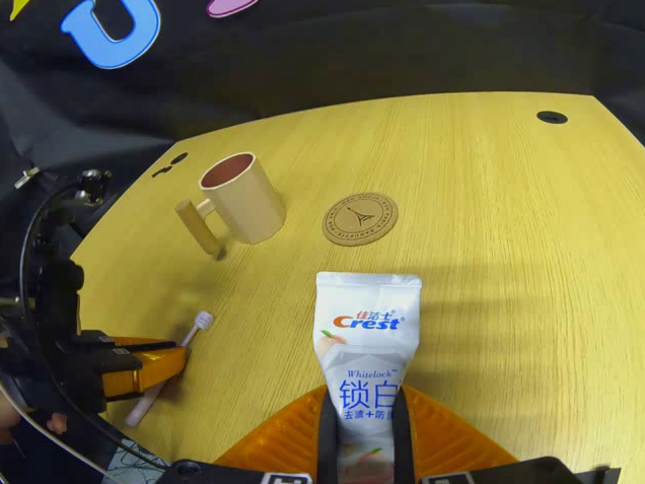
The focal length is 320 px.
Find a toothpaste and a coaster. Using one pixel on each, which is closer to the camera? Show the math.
Toothpaste: at (365, 352), depth ≈ 12.8 cm
Coaster: at (360, 218), depth ≈ 38.2 cm
Compare the depths: 12.8 < 38.2
Answer: toothpaste
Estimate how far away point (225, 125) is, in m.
0.719
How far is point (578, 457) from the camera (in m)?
0.139
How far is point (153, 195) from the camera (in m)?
0.626
